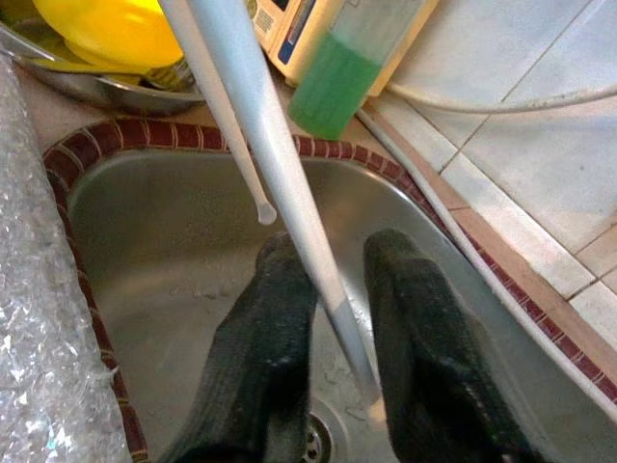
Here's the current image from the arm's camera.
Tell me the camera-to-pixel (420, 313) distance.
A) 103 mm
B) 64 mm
B) 64 mm
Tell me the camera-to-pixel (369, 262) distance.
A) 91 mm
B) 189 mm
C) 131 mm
A) 91 mm
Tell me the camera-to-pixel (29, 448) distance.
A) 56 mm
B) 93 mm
B) 93 mm
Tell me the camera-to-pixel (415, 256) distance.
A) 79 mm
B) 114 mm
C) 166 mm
A) 79 mm
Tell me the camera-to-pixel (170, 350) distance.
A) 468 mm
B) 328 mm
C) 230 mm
B) 328 mm
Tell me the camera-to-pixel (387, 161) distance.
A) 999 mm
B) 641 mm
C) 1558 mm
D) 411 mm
D) 411 mm
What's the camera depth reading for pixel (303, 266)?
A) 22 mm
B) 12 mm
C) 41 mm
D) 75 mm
D) 75 mm
